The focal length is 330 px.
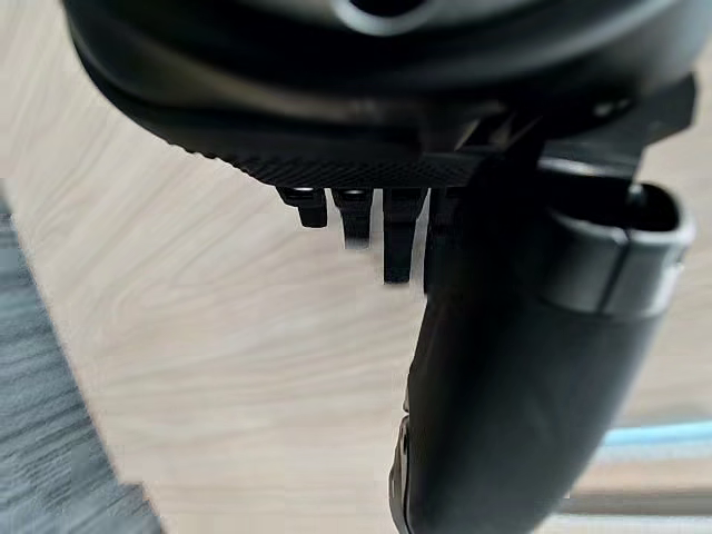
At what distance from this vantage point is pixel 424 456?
0.228 ft

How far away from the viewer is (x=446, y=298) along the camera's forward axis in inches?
2.42

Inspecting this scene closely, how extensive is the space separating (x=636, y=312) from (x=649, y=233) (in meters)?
0.011

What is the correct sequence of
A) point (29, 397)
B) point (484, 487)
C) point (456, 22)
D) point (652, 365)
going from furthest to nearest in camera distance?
1. point (29, 397)
2. point (652, 365)
3. point (484, 487)
4. point (456, 22)

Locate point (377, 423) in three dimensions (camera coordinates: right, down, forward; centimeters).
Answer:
(0.5, 11.2, 26.6)

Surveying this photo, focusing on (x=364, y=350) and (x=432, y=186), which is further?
(x=364, y=350)

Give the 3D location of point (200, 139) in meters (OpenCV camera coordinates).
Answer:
(-0.030, -0.025, 0.059)

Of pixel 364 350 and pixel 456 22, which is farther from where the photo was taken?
pixel 364 350

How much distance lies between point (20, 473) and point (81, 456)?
75 mm

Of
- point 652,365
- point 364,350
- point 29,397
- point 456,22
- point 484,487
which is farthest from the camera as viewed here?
point 29,397

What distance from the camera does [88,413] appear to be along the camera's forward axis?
1.746ft

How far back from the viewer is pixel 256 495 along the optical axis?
0.370 meters

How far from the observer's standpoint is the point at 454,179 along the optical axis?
0.228 ft

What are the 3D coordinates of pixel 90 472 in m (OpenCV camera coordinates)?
(-0.438, 0.295, 0.513)

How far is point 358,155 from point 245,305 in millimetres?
257

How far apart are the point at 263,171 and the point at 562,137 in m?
0.060

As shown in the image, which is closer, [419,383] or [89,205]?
[419,383]

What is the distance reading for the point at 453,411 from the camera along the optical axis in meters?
0.062

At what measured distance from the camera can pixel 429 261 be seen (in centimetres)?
17.1

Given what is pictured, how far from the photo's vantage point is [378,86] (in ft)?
0.153

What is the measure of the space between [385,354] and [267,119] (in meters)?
0.207

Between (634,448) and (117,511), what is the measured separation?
2.301ft

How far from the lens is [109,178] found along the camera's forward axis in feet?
1.050
